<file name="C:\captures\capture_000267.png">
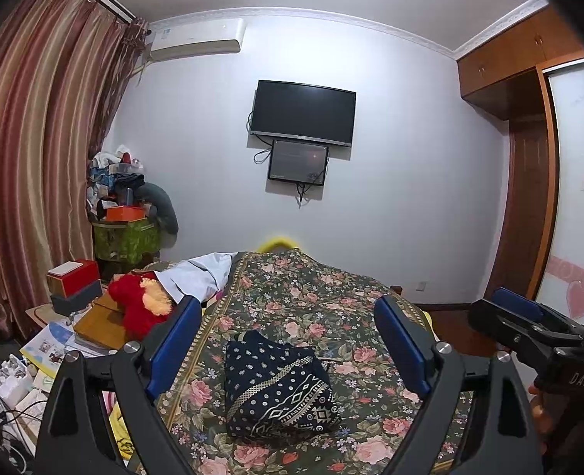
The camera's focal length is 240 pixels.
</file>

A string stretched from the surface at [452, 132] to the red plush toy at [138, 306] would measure 7.9 feet.
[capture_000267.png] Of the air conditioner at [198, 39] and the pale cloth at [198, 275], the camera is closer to the pale cloth.
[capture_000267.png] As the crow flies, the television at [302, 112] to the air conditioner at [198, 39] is 3.7 feet.
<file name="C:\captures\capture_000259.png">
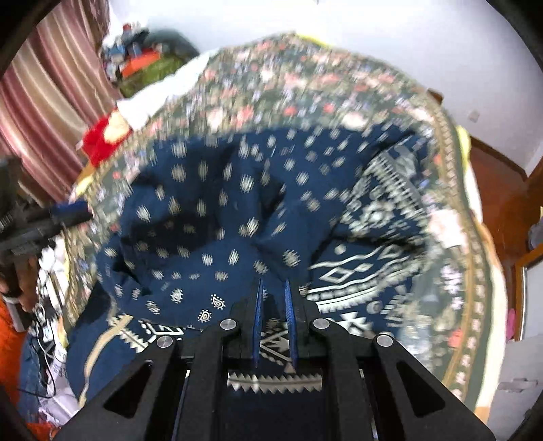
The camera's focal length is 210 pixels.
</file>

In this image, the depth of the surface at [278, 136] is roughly 0.8 feet.
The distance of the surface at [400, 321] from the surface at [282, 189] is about 0.5 feet.
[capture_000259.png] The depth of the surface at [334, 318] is 0.5 feet.
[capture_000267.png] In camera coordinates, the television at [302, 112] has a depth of 5.0 feet.
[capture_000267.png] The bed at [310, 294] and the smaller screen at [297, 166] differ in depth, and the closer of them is the bed.
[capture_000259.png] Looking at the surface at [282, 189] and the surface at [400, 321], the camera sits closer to the surface at [400, 321].
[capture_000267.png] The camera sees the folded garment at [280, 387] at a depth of 1.2 feet.
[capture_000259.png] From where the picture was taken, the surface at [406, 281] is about 0.5 feet away.
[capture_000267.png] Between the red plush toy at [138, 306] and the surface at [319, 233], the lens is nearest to the red plush toy at [138, 306].
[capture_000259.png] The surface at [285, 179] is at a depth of 0.7 feet.
